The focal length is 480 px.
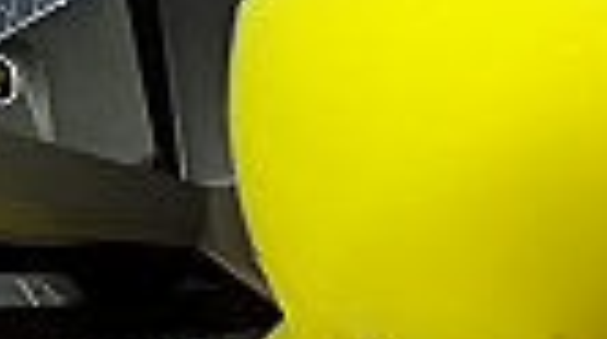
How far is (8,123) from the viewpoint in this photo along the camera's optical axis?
52.3 cm

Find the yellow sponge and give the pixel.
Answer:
(522,128)

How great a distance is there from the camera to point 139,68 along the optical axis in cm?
46.1

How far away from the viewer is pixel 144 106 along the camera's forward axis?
1.506 ft

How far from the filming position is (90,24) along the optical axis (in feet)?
1.568

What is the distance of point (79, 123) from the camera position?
489 millimetres

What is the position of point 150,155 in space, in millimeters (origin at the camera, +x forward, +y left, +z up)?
(456, 143, 13)

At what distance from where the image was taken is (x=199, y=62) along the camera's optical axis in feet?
1.546

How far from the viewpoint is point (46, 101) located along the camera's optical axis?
0.505 meters

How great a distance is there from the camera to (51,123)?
0.504 metres

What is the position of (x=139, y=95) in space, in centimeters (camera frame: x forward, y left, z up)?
(46.0, 15.5, 7.1)
